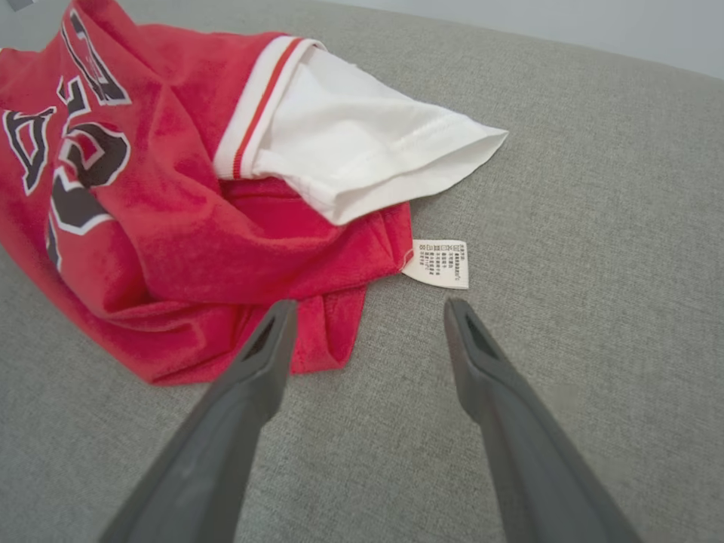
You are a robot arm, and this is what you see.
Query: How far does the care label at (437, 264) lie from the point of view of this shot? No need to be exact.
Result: roughly 6 inches
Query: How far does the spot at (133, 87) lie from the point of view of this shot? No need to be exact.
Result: roughly 6 inches
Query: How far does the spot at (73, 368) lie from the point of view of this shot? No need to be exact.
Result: roughly 7 inches
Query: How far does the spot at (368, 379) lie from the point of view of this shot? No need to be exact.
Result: roughly 6 inches
